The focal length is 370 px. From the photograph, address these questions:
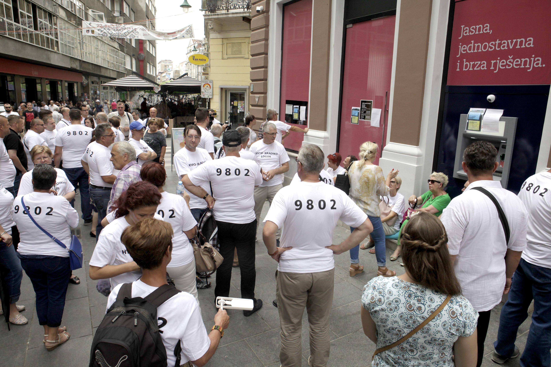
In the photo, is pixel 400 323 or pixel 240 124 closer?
pixel 400 323

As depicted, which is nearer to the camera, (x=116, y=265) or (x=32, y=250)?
(x=116, y=265)

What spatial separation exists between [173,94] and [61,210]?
18614 mm

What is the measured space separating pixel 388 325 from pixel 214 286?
3121 millimetres

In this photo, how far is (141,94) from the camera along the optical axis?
24766mm

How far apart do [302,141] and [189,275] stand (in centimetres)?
619

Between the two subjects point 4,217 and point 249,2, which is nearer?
point 4,217

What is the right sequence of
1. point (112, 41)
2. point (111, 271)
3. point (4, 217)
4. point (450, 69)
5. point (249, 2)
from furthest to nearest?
point (112, 41)
point (249, 2)
point (450, 69)
point (4, 217)
point (111, 271)

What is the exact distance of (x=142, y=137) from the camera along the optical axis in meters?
6.34

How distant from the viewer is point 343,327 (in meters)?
3.59

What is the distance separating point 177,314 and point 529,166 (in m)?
4.34

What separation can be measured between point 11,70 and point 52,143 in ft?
66.0

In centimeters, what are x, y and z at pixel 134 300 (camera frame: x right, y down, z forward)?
(-60, 50, 157)

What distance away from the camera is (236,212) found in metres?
3.61

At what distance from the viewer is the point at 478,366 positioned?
9.08 feet

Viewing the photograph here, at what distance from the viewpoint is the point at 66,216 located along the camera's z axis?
3191 mm

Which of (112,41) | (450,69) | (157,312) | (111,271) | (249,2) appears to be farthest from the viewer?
(112,41)

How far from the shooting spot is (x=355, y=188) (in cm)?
443

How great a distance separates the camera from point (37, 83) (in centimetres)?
2661

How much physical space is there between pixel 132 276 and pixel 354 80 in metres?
5.92

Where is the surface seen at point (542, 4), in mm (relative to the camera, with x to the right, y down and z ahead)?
(2988, -2012, 4094)

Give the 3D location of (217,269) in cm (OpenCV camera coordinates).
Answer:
(-56, 83, 354)

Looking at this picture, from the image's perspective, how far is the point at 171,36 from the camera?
15633 mm
